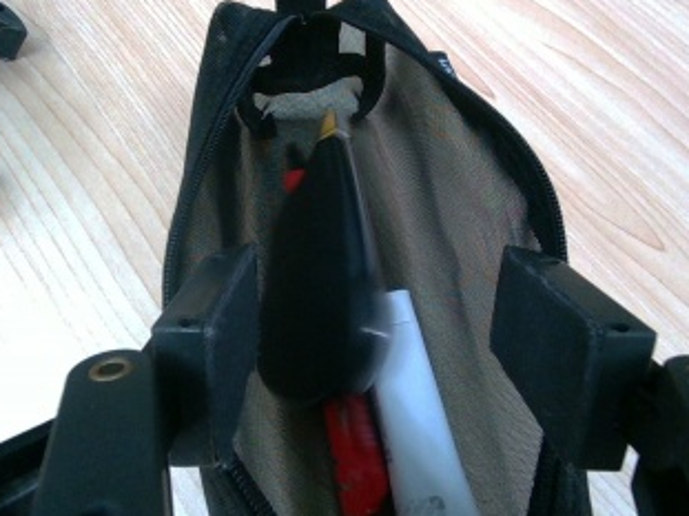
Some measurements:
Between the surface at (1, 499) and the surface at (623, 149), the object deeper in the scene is the surface at (623, 149).
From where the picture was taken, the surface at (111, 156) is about 19.8 cm away.
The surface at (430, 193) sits 19.8 cm from the camera.
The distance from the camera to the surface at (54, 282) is 17.5 cm.
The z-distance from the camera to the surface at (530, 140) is 22.0 cm.
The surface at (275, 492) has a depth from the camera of 15.1 cm.
